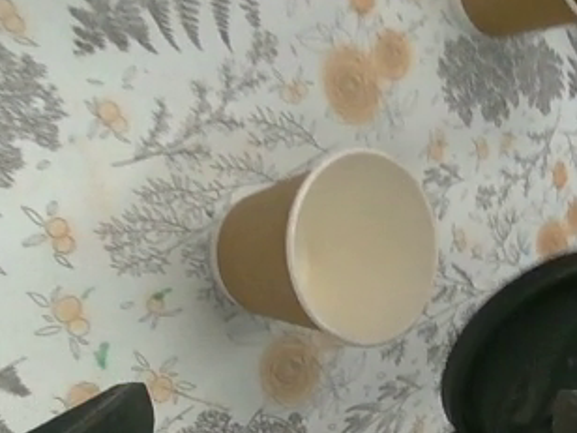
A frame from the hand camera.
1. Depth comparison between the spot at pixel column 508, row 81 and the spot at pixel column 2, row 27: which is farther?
The spot at pixel column 508, row 81
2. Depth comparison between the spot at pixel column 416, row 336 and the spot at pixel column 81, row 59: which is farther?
The spot at pixel column 416, row 336
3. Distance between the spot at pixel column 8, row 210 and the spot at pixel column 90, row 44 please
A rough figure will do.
Around 9 centimeters
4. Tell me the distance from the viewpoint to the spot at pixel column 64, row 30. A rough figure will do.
Around 36 centimeters
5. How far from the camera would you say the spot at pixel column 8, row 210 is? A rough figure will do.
Around 33 centimeters
